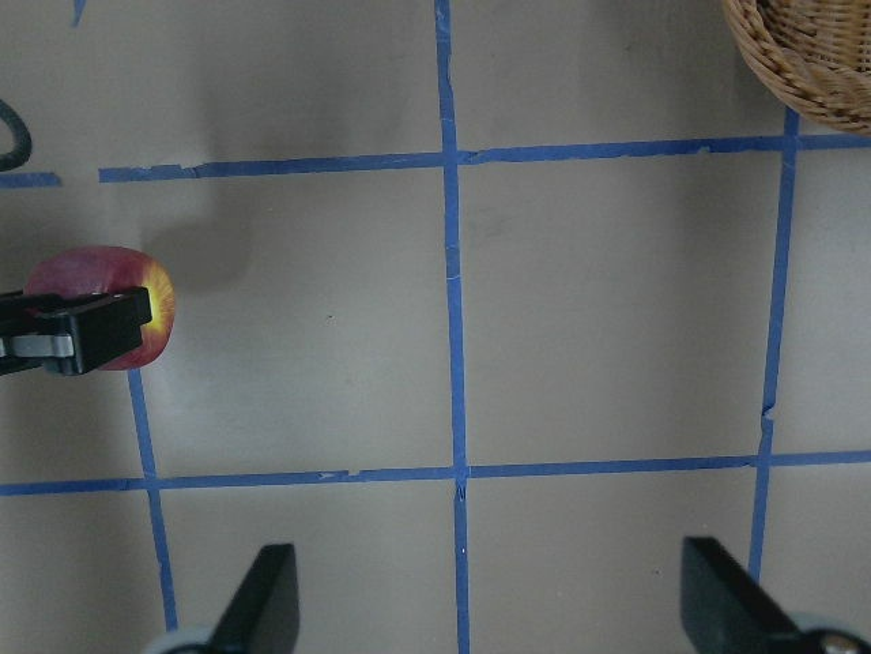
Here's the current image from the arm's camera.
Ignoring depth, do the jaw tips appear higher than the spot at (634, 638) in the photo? yes
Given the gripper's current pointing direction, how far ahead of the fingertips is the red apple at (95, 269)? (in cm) roughly 21.2 centimetres
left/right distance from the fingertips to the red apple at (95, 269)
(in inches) left by 8.3 inches
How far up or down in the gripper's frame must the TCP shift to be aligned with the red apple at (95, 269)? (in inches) up by 2.7 inches
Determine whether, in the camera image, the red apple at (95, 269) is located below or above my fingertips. above
